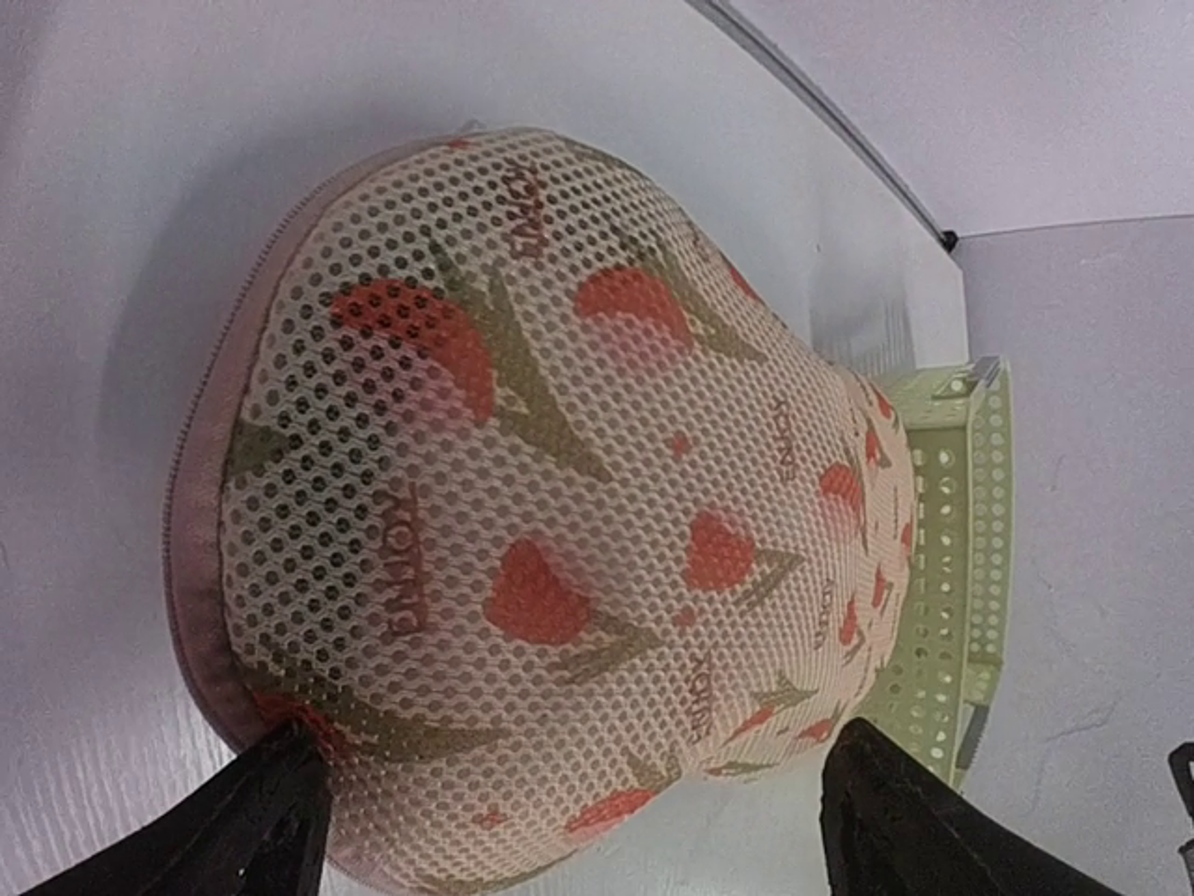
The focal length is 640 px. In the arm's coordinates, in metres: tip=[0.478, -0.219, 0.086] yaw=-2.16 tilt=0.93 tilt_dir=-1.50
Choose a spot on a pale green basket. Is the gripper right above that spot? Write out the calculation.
Pale green basket: at (930, 699)
Where the gripper would land: (521, 745)
Offset right in the image ≈ 0.314 m
Offset up in the image ≈ -0.086 m, ignoring height (the point only appears above the landing spot because of the viewpoint)
Image right, in the arm's axes = (cos(yaw), sin(yaw)) = (cos(-2.16), sin(-2.16)) = (-0.556, -0.831)
Image up, in the arm's axes = (-sin(yaw), cos(yaw)) = (0.831, -0.556)
Move = offset right × image right + offset up × image up = 0.314 × (-0.556, -0.831) + (-0.086) × (0.831, -0.556) = (-0.246, -0.213) m
Target = tip + move = (0.478, -0.219) + (-0.246, -0.213) = (0.232, -0.432) m
Length of the move = √((-0.246)² + (-0.213)²) = 0.325 m
Lined up (within 0.02 m)? 0.325 ≥ 0.02, so no
